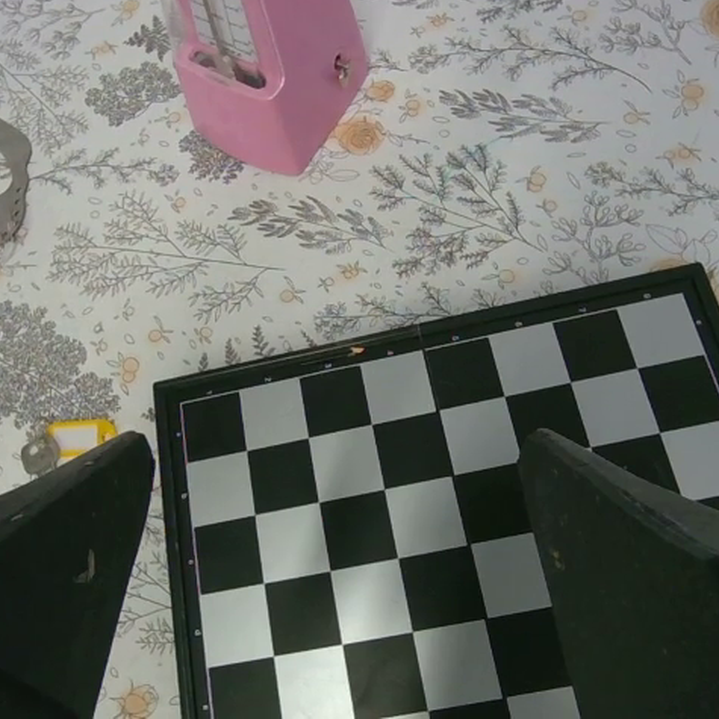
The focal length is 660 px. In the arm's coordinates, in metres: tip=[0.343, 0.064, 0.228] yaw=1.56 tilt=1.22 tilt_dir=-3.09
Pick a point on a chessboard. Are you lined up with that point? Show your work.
Chessboard: at (362, 598)
Spot straight below the gripper: (403, 527)
Error right in the image: about -0.022 m
Error up in the image: about -0.034 m
Image right, in the arm's axes = (cos(yaw), sin(yaw)) = (cos(1.56), sin(1.56)) = (0.011, 1.000)
Image up, in the arm's axes = (-sin(yaw), cos(yaw)) = (-1.000, 0.011)
Move = error right * image right + error up * image up = -0.022 * (0.011, 1.000) + (-0.034) * (-1.000, 0.011) = (0.034, -0.022) m
Goal = tip + move = (0.343, 0.064) + (0.034, -0.022) = (0.377, 0.042) m
Length of the move = sqrt(0.034^2 + (-0.022)^2) = 0.040 m
Lined up (within 0.02 m)? 0.040 >= 0.02, so no
